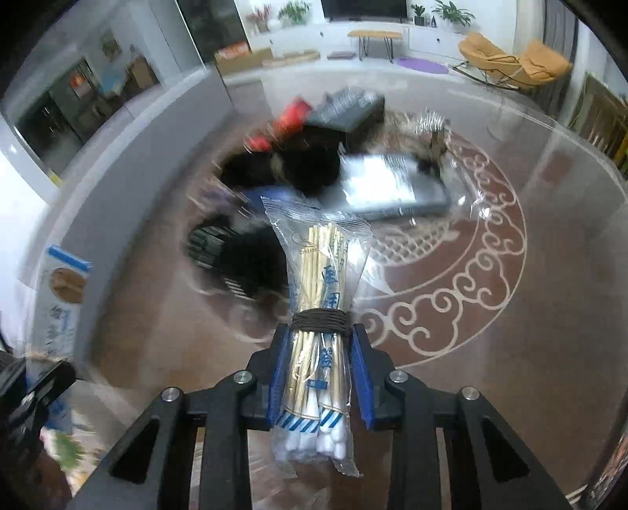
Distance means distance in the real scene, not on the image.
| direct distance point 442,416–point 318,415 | 4.6 centimeters |
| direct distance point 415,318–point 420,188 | 10.9 centimeters |
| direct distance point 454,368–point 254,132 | 34.5 centimeters |
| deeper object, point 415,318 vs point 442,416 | point 415,318 |
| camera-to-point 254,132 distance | 28.6 centimeters |
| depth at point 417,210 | 17.8 centimeters |
